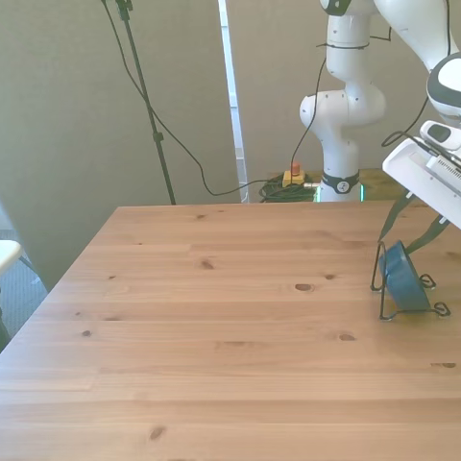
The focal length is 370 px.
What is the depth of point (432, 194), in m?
0.590
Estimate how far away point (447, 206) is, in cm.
58.5
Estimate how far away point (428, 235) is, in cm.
60.5
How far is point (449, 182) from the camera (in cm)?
58.3
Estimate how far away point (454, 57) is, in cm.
56.8
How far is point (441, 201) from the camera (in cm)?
58.7
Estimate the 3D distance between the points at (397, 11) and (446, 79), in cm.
19.4
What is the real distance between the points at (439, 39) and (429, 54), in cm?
2.8
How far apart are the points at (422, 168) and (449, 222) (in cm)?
9.6
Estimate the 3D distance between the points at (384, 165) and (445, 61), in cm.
17.9
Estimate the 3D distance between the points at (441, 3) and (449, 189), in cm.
35.0
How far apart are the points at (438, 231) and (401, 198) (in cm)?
7.8
